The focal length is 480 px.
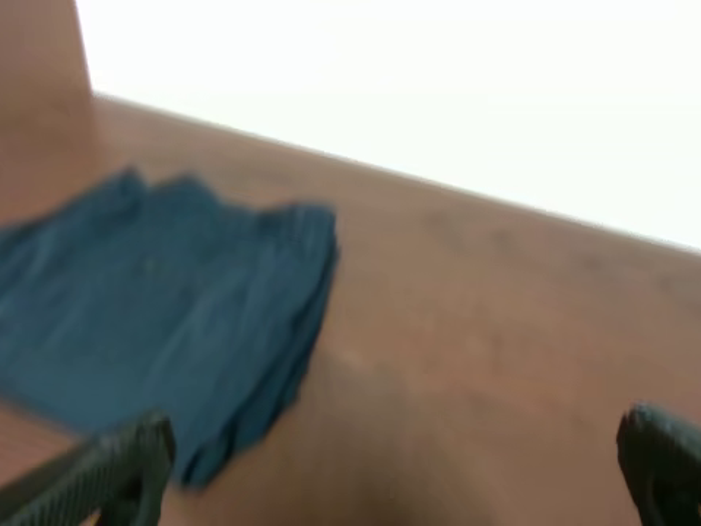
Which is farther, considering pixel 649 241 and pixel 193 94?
pixel 193 94

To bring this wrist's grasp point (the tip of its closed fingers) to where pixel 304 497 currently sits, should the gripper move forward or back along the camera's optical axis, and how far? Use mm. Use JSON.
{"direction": "forward", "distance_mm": 198}

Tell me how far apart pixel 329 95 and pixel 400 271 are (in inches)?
11.13

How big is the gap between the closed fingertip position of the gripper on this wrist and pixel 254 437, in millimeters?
237

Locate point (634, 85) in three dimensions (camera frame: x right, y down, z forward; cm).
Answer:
(32.7, -20.5, 51.4)

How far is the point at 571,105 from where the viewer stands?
54.7 centimetres

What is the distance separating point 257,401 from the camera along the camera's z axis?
0.309 metres

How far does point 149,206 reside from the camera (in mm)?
462

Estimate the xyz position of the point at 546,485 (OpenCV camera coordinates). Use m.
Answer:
(0.135, 0.154, 0.313)

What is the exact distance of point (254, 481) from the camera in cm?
29.8

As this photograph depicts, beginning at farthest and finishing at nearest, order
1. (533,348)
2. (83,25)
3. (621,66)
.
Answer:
(83,25) → (621,66) → (533,348)

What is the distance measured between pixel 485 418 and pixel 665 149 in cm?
42.4

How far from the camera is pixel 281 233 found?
0.416m

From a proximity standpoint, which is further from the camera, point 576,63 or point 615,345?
point 576,63

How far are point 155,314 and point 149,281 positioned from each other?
0.140ft

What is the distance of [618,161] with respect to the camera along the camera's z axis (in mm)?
563

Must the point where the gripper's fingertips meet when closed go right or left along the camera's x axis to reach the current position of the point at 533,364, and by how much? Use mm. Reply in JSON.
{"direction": "right", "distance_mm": 152}

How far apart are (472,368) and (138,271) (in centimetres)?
28.3

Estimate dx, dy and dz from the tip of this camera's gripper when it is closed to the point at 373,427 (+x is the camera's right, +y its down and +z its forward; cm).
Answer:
(0.8, 8.3, 24.2)

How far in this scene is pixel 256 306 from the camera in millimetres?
352

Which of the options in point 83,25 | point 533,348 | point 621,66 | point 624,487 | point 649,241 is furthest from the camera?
point 83,25

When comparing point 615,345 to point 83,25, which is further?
point 83,25

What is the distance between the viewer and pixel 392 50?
577mm

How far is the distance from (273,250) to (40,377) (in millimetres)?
177

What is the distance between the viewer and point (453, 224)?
1.879 feet

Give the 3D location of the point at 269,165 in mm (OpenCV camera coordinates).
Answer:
(-104, -126, 630)

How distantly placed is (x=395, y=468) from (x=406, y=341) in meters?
0.119
